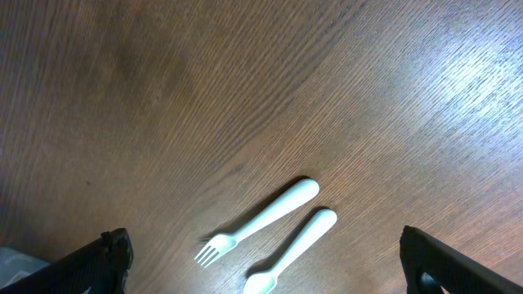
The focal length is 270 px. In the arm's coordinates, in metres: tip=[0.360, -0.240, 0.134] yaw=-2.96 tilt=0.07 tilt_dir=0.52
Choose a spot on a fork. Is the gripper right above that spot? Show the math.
Fork: pixel (302, 192)
Going straight down, the gripper lands at: (270, 114)
Error right in the image: about 0.032 m
Error up in the image: about -0.073 m
Image right, in the arm's axes = (cos(yaw), sin(yaw)) = (cos(-2.96), sin(-2.96)) = (-0.984, -0.181)
Image up, in the arm's axes = (-sin(yaw), cos(yaw)) = (0.181, -0.984)
Move = error right * image right + error up * image up = 0.032 * (-0.984, -0.181) + (-0.073) * (0.181, -0.984) = (-0.045, 0.066) m
Goal = tip + move = (0.360, -0.240) + (-0.045, 0.066) = (0.315, -0.174) m
Distance to move = sqrt((-0.045)^2 + 0.066^2) = 0.080 m
Lined up (within 0.02 m)? 0.080 >= 0.02, so no
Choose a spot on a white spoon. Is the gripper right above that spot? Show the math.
White spoon: pixel (262, 280)
Going straight down, the gripper lands at: (270, 114)
Error right in the image: about -0.004 m
Error up in the image: about -0.201 m
Image right, in the arm's axes = (cos(yaw), sin(yaw)) = (cos(-2.96), sin(-2.96)) = (-0.984, -0.181)
Image up, in the arm's axes = (-sin(yaw), cos(yaw)) = (0.181, -0.984)
Move = error right * image right + error up * image up = -0.004 * (-0.984, -0.181) + (-0.201) * (0.181, -0.984) = (-0.032, 0.199) m
Goal = tip + move = (0.360, -0.240) + (-0.032, 0.199) = (0.328, -0.041) m
Distance to move = sqrt((-0.032)^2 + 0.199^2) = 0.202 m
Lined up (within 0.02 m)? 0.202 >= 0.02, so no
